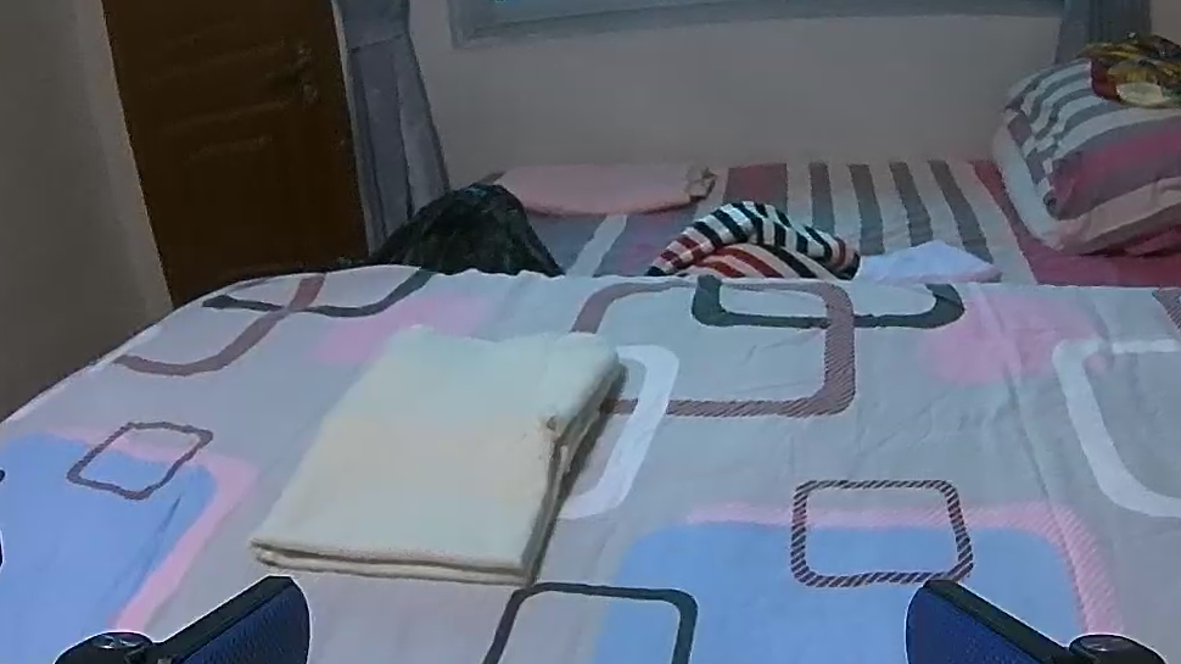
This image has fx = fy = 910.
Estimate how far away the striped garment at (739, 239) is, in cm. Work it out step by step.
Real span ~ 26.2 cm
Edges: (674, 238), (844, 241)
Apparent span = sqrt((844 - 674)**2 + (241 - 238)**2) = 170 px
Distance from the camera = focal length * real span / apparent span = 910 * 26.2 / 170 = 140.2 cm
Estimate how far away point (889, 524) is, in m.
0.533
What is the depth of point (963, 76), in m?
2.101
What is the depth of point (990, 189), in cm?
192.1
